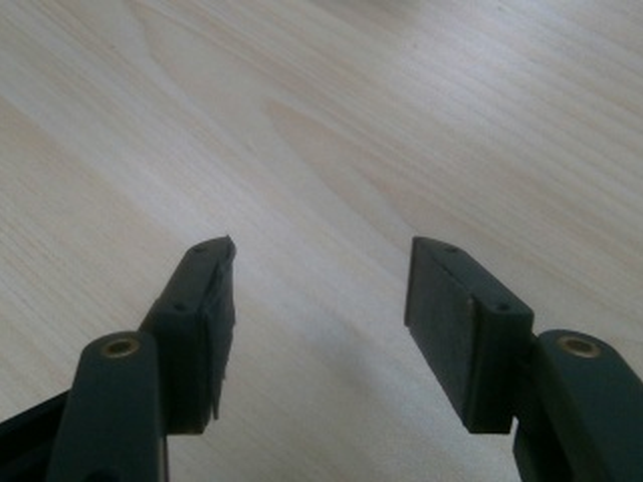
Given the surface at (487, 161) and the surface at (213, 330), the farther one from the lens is the surface at (487, 161).
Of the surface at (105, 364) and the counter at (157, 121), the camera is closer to the surface at (105, 364).
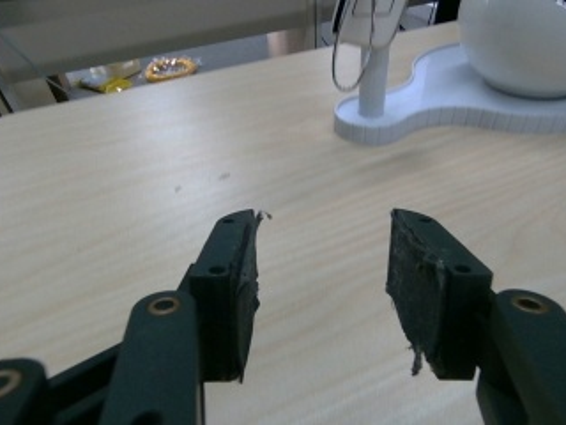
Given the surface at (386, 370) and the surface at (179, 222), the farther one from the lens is the surface at (179, 222).
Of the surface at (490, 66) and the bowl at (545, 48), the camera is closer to the bowl at (545, 48).
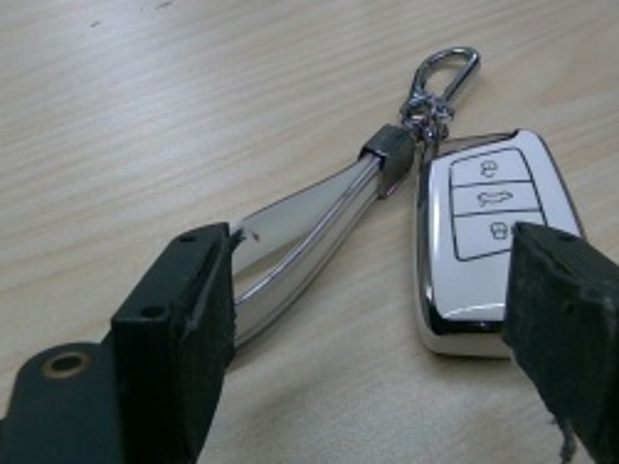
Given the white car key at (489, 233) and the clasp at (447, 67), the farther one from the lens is the clasp.
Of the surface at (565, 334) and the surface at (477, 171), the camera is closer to the surface at (565, 334).
